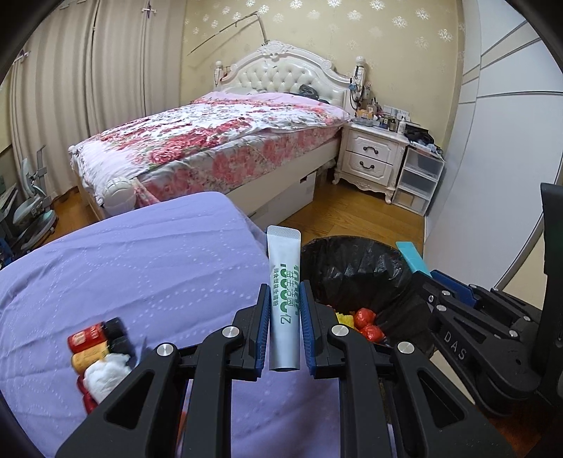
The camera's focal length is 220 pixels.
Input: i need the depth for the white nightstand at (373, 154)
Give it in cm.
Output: Maybe 149.3 centimetres.
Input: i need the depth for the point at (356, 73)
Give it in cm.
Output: Maybe 144.4 centimetres.
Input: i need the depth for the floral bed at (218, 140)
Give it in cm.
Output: Maybe 67.4 centimetres.
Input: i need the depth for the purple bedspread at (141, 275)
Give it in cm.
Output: Maybe 20.6 centimetres.
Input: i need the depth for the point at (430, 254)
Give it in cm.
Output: Maybe 102.9 centimetres.
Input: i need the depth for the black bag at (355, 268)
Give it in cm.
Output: Maybe 38.3 centimetres.
